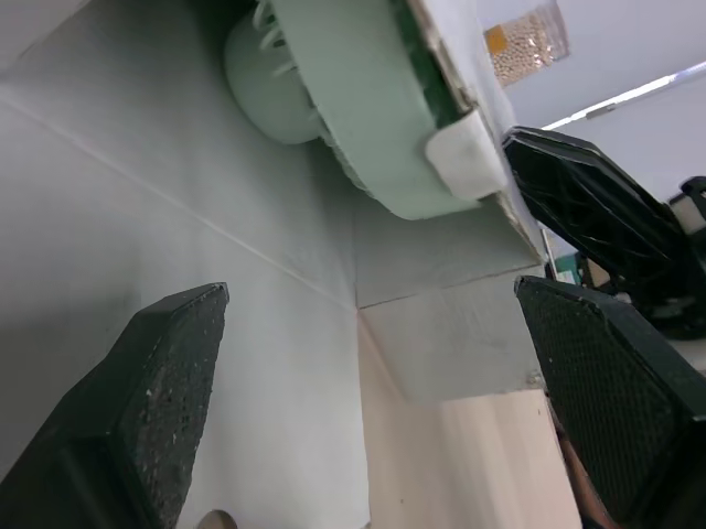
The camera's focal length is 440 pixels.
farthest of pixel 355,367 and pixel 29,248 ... pixel 355,367
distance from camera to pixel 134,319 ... 7 centimetres
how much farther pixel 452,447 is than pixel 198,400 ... 20 centimetres
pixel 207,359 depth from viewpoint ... 9 centimetres
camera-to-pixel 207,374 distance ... 9 centimetres
